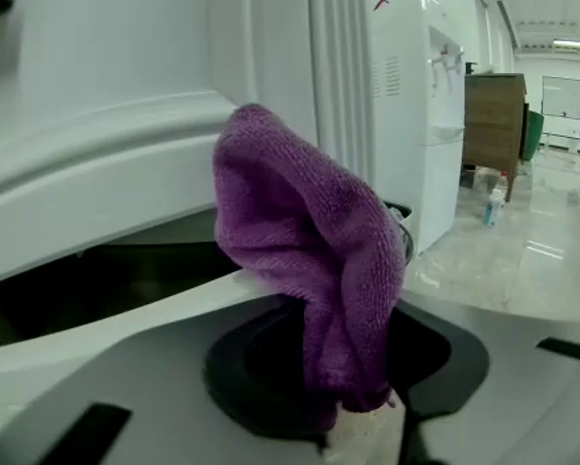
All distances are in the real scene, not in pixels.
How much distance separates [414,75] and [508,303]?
2.327 ft

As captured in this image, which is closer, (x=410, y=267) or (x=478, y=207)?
(x=410, y=267)

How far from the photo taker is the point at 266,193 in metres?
0.081

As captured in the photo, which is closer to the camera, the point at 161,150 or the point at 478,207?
the point at 161,150

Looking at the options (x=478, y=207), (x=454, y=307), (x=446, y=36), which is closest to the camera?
(x=454, y=307)

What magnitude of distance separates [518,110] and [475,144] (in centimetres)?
32.6

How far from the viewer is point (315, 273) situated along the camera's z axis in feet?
0.267

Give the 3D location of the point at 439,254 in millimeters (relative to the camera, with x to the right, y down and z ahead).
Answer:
(527, 102, 598)

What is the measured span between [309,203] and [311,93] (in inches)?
2.55

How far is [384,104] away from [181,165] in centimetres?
62.3

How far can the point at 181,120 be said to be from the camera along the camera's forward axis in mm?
73

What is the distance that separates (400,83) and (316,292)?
0.613 metres

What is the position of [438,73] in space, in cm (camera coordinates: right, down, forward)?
(41.3, -45.5, 35.5)

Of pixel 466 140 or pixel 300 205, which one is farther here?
pixel 466 140

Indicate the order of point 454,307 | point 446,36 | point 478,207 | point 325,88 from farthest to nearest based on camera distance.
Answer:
point 478,207
point 446,36
point 325,88
point 454,307

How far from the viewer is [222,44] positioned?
65mm

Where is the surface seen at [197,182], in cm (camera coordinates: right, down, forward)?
(-4.1, -2.0, 8.5)

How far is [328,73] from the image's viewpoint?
89 millimetres

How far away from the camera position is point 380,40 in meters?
0.382

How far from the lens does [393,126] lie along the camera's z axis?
481 millimetres

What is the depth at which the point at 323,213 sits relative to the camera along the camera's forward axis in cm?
7.2

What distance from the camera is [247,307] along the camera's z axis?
82 mm
